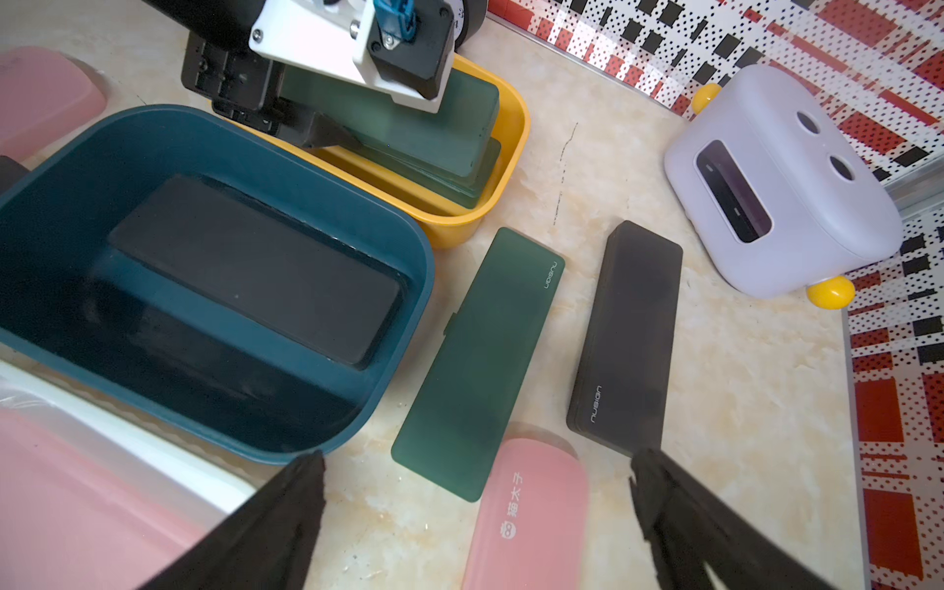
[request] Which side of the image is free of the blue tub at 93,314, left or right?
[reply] right
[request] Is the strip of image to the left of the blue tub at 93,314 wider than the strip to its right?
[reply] no
